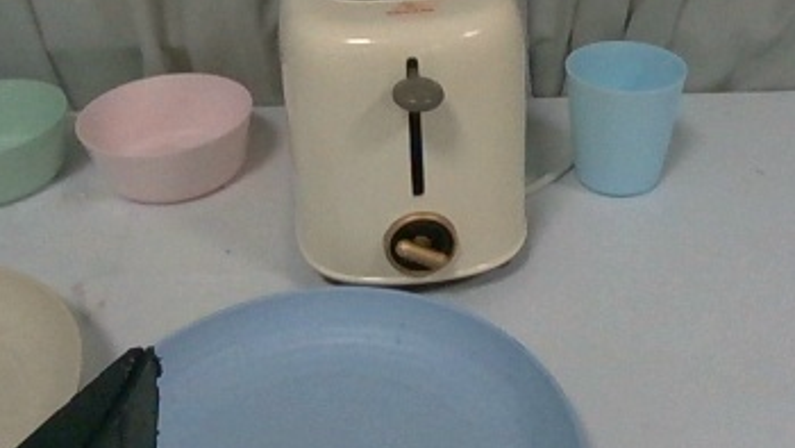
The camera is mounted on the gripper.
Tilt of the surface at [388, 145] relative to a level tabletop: 89 degrees
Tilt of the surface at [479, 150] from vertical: 2 degrees
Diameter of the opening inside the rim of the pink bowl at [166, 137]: 4.1 inches
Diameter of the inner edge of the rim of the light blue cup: 2.9 inches
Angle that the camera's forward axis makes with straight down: 55 degrees
